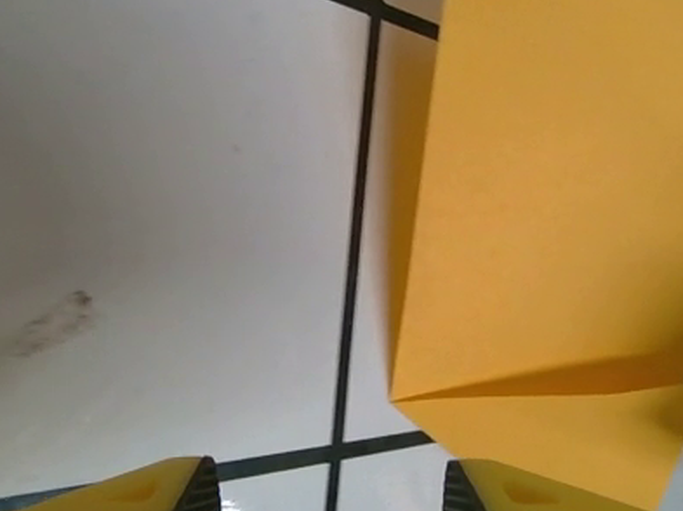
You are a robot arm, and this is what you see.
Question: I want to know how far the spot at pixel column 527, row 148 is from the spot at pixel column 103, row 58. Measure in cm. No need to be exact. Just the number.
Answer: 9

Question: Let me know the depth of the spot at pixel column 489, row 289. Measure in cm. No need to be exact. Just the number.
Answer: 16

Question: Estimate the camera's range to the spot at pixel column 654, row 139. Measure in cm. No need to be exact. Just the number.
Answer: 17

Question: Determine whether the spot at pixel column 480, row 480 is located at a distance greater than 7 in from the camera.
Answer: No

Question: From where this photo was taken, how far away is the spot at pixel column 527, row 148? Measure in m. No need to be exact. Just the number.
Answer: 0.15

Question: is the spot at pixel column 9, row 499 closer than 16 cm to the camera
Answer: Yes

